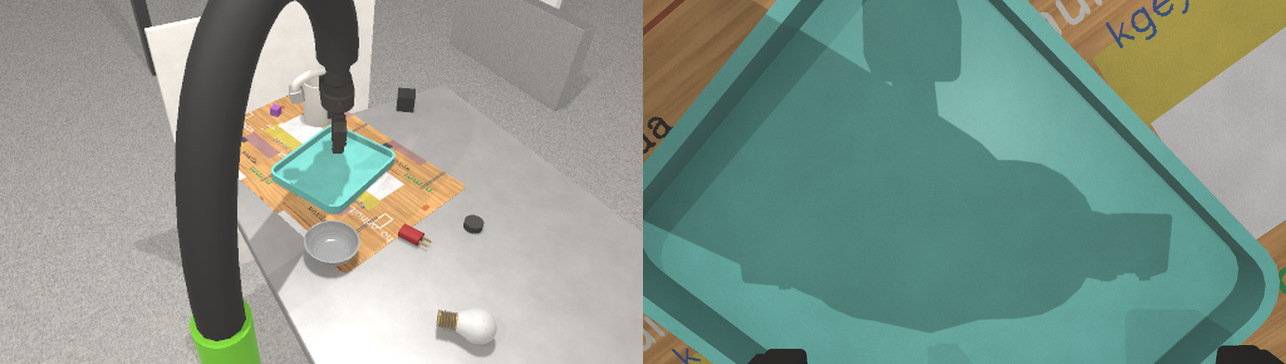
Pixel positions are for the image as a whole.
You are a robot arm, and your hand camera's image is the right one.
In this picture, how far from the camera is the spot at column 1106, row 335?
approximately 18.0 cm
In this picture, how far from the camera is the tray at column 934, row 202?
approximately 16.6 cm
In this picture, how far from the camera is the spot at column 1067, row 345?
approximately 18.0 cm
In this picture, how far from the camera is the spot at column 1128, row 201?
approximately 16.8 cm
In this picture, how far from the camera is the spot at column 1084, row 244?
approximately 17.1 cm
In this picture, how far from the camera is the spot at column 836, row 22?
approximately 15.1 cm
